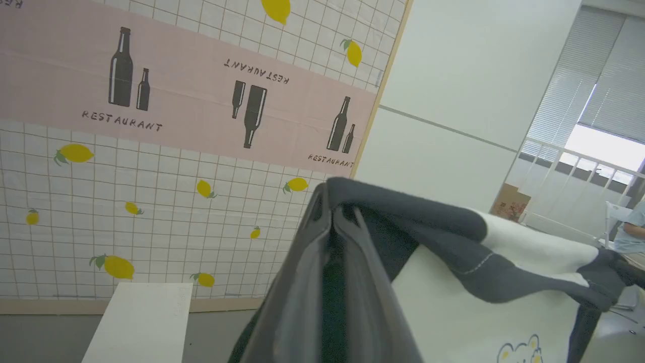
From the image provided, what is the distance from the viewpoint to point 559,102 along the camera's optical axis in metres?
2.885

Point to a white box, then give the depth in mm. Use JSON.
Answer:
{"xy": [141, 318], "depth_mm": 682}

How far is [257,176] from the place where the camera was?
0.787 meters

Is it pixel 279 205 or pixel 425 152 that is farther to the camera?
pixel 425 152

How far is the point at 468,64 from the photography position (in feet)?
3.798

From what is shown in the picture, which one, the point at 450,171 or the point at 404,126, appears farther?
the point at 450,171

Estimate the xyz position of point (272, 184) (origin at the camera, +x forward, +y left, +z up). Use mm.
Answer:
(816, 155, -40)

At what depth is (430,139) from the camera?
122.6 centimetres

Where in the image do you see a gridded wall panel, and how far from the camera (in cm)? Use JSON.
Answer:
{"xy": [151, 201], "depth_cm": 70.3}

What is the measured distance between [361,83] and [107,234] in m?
0.882

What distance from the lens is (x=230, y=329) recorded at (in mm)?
880

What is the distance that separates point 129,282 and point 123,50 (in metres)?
0.681

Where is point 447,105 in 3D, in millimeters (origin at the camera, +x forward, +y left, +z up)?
(1201, -624, 330)

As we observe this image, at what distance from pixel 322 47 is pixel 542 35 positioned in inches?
47.44

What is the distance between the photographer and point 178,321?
27.68 inches

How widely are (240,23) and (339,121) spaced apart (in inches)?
15.46

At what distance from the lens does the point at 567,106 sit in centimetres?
285.3

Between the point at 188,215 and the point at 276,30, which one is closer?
the point at 276,30

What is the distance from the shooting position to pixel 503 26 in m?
1.117
